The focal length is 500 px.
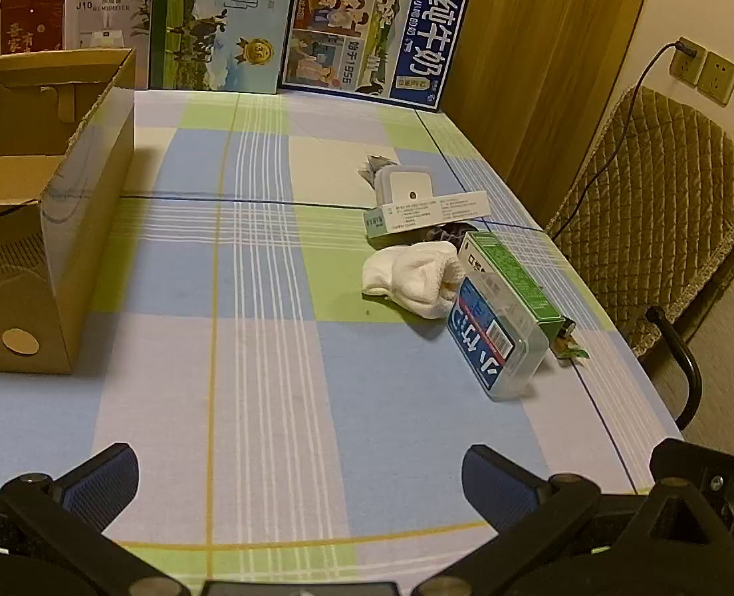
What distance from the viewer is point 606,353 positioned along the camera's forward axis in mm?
437

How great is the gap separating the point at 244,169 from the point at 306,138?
130 mm

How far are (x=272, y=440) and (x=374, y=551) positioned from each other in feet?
0.296

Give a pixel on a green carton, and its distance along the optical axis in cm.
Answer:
[510,276], 35.3 cm

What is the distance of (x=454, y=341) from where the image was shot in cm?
39.6

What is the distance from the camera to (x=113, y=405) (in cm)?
27.1

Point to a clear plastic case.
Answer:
(497, 339)

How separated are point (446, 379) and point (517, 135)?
848 millimetres

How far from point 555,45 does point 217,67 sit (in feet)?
2.271

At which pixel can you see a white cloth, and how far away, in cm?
(414,279), 37.8 cm

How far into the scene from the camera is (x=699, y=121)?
0.741 meters

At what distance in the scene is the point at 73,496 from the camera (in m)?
0.084

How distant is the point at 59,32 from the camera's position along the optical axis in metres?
0.570

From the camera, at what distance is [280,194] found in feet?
1.675

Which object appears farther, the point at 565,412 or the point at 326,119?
the point at 326,119

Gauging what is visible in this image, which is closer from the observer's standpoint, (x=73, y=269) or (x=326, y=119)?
(x=73, y=269)

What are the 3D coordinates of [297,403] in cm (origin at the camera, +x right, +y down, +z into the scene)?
(-4.4, 6.8, 31.1)

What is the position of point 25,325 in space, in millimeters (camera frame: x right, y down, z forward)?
(-198, 14, 240)

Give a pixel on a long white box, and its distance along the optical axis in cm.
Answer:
(427, 214), 45.8 cm

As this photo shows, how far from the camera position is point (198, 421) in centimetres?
28.1

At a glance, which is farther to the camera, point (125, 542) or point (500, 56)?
point (500, 56)
